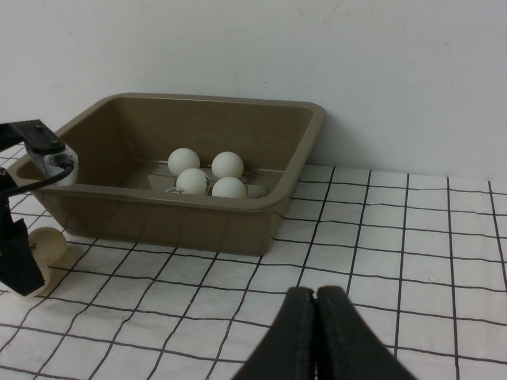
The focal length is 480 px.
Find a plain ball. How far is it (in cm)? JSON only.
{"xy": [182, 160], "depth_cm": 60.8}
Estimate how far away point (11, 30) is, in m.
0.653
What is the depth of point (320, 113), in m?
0.576
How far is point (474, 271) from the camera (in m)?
0.470
